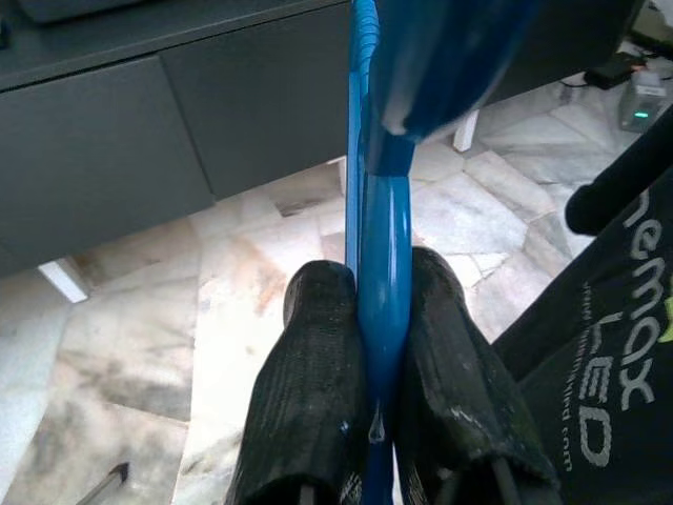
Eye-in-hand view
how far away is the point at column 320, row 356 from the point at column 205, row 388
Give it in metres. No need to be exact.
=> It comes to 0.88 meters.
Find the difference in distance from the camera, the point at column 325, row 198 versus the point at column 422, row 361. Give it in metres. No need to be exact.
=> That's about 1.12 meters.
what depth is the point at column 205, row 388 at
Give it in metres. No need to be exact.
=> That's 0.86 meters.
Tell me how far into the scene the point at column 320, row 356 sits, measured from the camera. Give it in metres. No need to be exact.
=> I'd estimate 0.06 meters.
Estimate how far from the lens the point at column 87, row 311 is. Give it in metres. No need to be exact.
=> 1.00 meters, roughly.
Can you tell how far the point at column 76, row 466 is from the camera? Give it in metres. No need to be exact.
=> Somewhere near 0.78 meters.
